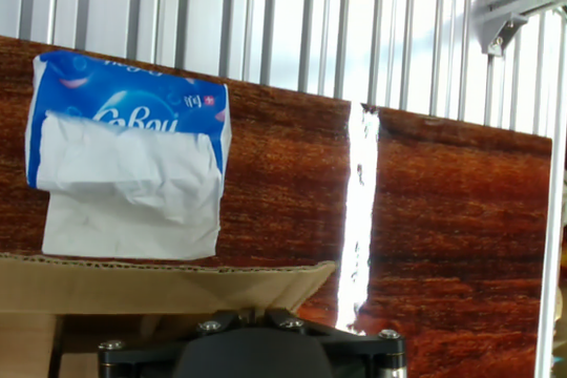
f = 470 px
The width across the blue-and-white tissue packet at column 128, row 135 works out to 14.1 cm.
